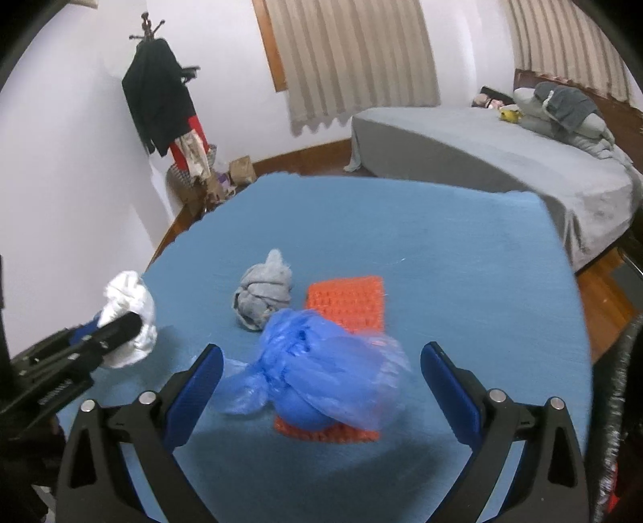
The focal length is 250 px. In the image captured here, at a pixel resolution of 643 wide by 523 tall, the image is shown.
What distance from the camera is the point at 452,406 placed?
72 mm

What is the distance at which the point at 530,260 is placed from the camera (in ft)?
0.641

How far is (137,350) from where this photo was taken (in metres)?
0.146

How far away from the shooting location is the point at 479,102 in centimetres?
194.9

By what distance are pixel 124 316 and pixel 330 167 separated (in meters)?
2.215

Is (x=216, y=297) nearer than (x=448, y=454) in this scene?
No

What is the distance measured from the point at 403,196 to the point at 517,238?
17.4cm

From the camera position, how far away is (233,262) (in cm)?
30.0

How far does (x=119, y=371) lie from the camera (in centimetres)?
19.5

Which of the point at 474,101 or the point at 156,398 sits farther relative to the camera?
the point at 474,101

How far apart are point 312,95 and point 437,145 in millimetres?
1580

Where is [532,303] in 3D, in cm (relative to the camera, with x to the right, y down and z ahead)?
(18.8, 2.7, 16.0)

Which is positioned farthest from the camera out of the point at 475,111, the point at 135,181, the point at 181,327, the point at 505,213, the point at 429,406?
the point at 475,111

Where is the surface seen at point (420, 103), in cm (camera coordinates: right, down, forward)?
(103.7, -179.5, 199.0)

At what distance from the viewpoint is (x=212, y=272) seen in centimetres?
29.7

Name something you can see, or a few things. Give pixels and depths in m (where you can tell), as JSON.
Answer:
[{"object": "grey cloth ball", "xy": [263, 298], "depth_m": 0.190}, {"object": "black-lined trash bin", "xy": [623, 402]}, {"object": "grey bed", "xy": [502, 161], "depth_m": 0.562}, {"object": "knotted blue plastic bag", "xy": [322, 382], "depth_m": 0.109}, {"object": "coat rack", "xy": [161, 101], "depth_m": 0.898}]

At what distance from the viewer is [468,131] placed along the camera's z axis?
0.825 metres

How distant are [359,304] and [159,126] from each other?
156.2 centimetres
